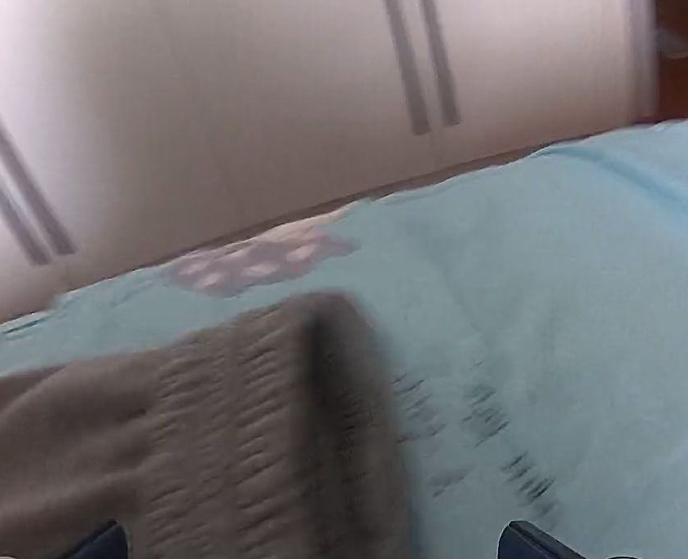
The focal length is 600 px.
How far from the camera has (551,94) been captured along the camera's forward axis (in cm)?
126.6

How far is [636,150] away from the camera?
1.141 feet

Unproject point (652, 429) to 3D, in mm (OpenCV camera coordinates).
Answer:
(117, 52, 205)

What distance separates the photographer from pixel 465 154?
1.315 metres

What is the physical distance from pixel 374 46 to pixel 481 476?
3.541ft

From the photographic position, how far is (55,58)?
1.023 metres

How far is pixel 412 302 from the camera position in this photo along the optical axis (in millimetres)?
296

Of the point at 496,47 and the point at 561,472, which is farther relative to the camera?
the point at 496,47

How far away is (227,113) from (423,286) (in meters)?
0.969

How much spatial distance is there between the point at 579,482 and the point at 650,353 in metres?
0.071

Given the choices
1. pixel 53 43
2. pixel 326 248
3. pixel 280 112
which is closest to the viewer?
pixel 326 248

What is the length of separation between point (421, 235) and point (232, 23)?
903 millimetres

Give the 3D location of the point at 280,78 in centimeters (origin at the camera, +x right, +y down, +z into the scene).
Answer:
(-11.8, -39.7, 115.5)

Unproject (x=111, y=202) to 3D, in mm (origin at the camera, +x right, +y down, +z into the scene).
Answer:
(-482, -174, 1220)

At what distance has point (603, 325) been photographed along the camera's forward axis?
0.252 metres

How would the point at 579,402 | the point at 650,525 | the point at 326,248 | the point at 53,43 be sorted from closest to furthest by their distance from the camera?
the point at 650,525, the point at 579,402, the point at 326,248, the point at 53,43

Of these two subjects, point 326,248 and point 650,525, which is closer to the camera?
point 650,525

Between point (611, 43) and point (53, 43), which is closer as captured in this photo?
point (53, 43)

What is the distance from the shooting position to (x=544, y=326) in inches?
10.26

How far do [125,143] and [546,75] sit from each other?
2.914 feet

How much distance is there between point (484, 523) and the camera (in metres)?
0.195

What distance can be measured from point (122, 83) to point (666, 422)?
1122 millimetres

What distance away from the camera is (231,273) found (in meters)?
0.366
